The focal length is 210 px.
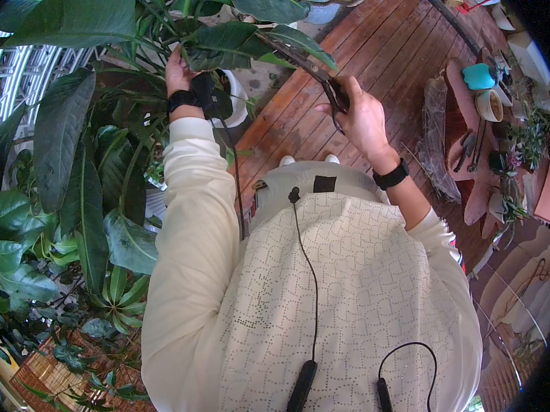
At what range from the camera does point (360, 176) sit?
363mm

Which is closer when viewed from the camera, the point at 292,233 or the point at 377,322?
the point at 377,322

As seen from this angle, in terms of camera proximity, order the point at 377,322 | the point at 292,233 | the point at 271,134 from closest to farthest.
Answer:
the point at 377,322 → the point at 292,233 → the point at 271,134

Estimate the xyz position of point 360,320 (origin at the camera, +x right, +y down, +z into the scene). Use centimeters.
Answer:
(8.6, 11.2, 17.4)

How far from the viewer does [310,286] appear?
0.663 feet

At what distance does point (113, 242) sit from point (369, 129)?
469 mm

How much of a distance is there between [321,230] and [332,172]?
0.155 metres

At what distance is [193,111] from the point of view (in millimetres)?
315

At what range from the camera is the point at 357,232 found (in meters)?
0.266

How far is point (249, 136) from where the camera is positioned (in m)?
1.275

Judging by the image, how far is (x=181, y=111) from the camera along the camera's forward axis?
0.307 meters

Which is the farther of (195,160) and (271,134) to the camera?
(271,134)

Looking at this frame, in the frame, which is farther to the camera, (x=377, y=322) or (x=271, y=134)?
(x=271, y=134)

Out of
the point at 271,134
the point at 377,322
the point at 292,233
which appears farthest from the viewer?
the point at 271,134

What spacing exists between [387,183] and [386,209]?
4.3cm

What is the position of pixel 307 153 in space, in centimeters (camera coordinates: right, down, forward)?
(20.3, -32.5, 126.6)

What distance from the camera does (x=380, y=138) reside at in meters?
0.277

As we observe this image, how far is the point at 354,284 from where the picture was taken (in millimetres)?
214

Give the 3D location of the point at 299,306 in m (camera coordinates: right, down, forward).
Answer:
(0.025, 0.095, 0.184)

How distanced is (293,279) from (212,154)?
0.212m

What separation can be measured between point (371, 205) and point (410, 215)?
3.10 inches

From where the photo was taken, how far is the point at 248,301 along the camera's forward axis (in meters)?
0.175

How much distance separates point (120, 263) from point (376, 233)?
0.466m
